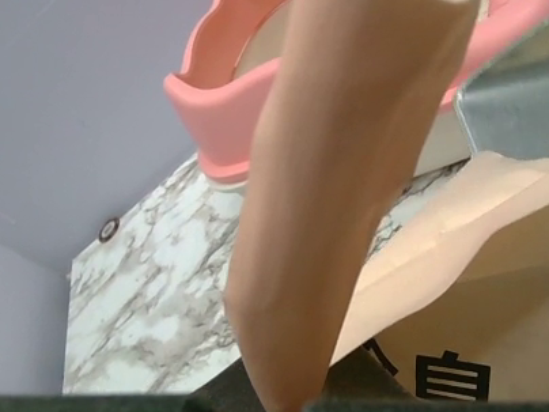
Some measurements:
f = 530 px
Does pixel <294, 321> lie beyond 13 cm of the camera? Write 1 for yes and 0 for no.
0
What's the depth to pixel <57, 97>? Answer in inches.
Somewhere near 26.9 in.
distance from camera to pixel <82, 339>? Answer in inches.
26.2 in, roughly.
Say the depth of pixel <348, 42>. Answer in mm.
It's about 52 mm away.
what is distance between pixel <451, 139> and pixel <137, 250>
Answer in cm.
I get 44.6 cm.
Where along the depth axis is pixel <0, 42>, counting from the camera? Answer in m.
Estimated at 0.637 m.
